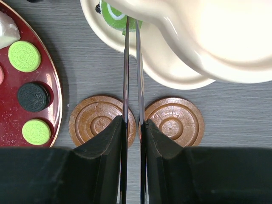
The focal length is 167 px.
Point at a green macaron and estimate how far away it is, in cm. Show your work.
Pixel: (24, 56)
Opposite edges: (13, 67), (34, 46)
Apparent span = √((34 − 13)² + (67 − 46)²) = 30 px
Physical span ≈ 4.5 cm
Distance = focal length × physical span ÷ apparent span = 167 × 4.5 ÷ 30 = 25.1 cm
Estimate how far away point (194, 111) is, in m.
0.266
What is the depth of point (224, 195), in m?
0.028
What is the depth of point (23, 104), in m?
0.251
